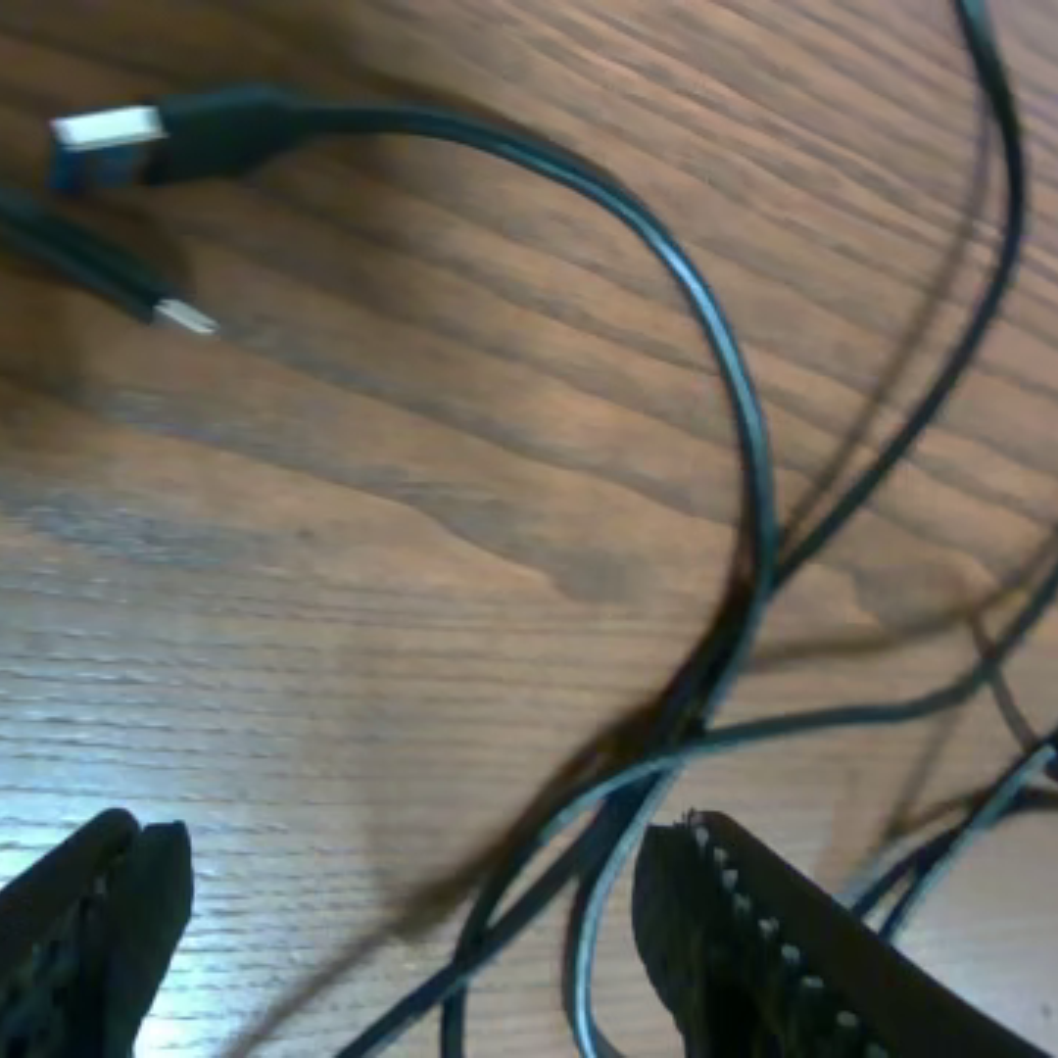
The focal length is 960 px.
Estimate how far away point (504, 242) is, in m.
0.16
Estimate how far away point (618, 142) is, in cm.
16.8
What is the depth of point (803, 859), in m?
0.22
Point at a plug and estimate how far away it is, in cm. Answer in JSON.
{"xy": [210, 133], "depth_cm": 13.6}
